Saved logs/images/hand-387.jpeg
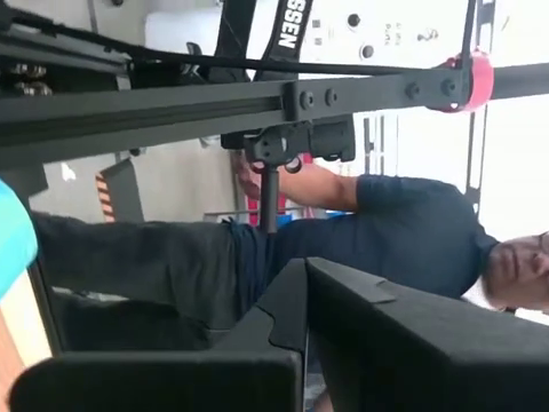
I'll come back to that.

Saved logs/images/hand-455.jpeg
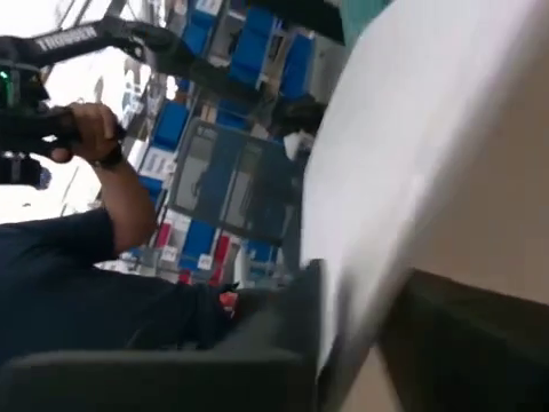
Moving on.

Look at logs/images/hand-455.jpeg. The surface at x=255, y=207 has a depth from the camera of 180 centimeters.
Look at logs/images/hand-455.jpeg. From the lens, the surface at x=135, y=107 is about 337 centimeters away.
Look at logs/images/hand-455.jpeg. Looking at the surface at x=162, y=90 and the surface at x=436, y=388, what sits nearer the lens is the surface at x=436, y=388.
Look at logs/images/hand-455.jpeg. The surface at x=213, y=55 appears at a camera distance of 360 centimeters.
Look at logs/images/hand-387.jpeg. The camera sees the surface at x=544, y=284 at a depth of 62 centimeters.
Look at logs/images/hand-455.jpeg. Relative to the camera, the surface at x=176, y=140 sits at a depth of 331 centimeters.
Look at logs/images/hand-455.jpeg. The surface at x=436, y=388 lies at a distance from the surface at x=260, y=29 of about 411 centimeters.
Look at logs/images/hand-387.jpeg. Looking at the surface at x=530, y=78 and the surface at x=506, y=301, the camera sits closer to the surface at x=530, y=78.
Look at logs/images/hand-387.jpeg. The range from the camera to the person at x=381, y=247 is 68 centimeters.
